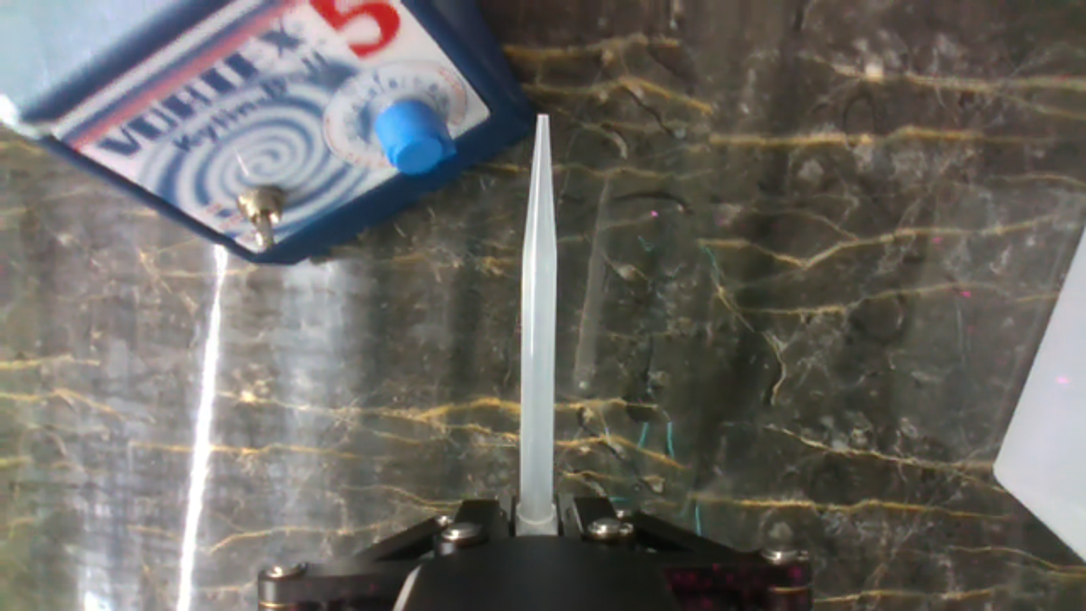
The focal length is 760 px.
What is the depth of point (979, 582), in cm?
31.0
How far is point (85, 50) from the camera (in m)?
0.199
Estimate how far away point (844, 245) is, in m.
0.306
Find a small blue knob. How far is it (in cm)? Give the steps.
Position in the image: (409, 126)
Edges: (396, 102), (430, 169)
Span in pixels = √((430 - 396)² + (169 - 102)²) = 75 px
Actual span ≈ 2.4 cm
Depth = focal length · actual span / span in pixels = 760 · 2.4 / 75 = 24.3 cm
